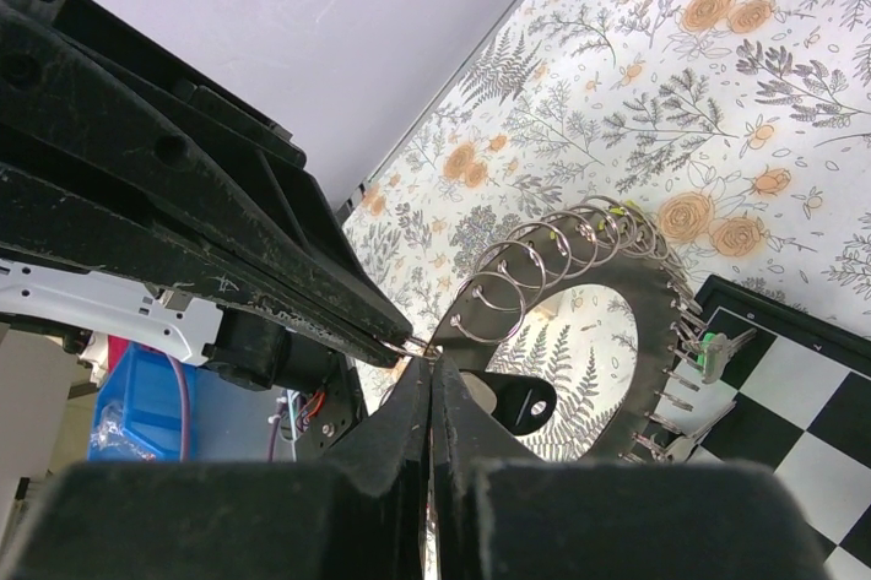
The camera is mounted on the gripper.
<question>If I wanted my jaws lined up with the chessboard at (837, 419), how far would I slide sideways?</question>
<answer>7.4 inches to the right</answer>
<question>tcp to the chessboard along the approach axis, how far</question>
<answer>1.3 inches</answer>
